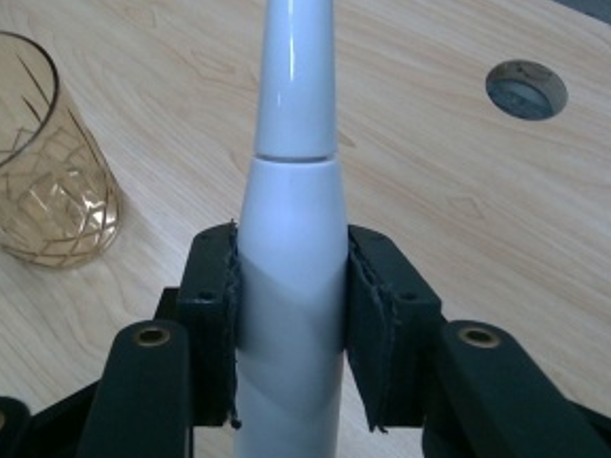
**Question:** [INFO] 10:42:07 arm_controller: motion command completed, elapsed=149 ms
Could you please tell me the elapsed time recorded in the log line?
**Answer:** The recorded elapsed time is 149 ms.

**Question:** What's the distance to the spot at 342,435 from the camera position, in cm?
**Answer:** 21.7

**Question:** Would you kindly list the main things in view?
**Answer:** White tapered object, amber glass, dark gripper, wood-grain surface

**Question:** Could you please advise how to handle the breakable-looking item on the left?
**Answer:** Grip gently and keep it upright

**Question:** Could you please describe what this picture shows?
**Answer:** A dark gripper holds a smooth, white, tapered object upright over a light wood-grain surface, with an amber patterned glass on the left and a round hole in the surface on the right.

